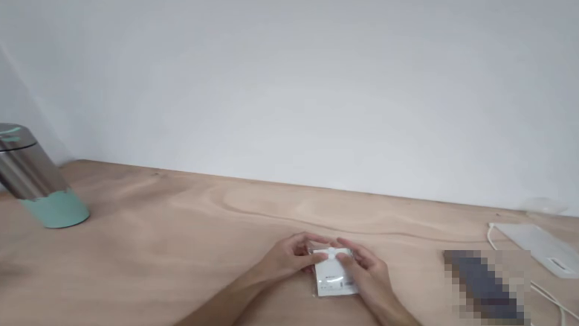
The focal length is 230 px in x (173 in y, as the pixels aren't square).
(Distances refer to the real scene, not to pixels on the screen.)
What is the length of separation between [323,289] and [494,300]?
34.7 centimetres

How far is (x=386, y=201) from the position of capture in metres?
0.626

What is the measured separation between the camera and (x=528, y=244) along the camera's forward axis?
0.505m

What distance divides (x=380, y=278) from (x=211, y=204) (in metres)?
0.399

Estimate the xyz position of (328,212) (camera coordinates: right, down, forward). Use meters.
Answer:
(0.093, 0.159, 0.542)

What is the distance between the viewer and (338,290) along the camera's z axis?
0.330 meters

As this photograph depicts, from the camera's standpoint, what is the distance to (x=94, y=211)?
1.619 ft

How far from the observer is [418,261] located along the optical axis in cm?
42.0

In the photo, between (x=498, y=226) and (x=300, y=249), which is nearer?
(x=300, y=249)

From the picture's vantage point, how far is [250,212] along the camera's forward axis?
0.516 metres

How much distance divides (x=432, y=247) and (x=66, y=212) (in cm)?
70.7

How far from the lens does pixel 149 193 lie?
56.7 centimetres

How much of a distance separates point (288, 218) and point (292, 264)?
18.3cm

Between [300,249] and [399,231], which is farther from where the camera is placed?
[399,231]

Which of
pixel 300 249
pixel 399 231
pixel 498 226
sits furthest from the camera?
pixel 498 226

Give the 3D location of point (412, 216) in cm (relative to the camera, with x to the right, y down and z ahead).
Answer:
(32.2, 18.3, 56.8)

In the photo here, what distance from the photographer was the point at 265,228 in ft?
1.549

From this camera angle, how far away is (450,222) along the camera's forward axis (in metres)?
0.563

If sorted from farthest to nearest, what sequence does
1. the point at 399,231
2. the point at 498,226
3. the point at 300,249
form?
the point at 498,226 → the point at 399,231 → the point at 300,249

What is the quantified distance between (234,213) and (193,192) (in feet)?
0.468

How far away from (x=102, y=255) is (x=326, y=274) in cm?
36.4

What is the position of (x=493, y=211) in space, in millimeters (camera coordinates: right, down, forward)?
(624, 195, 646)
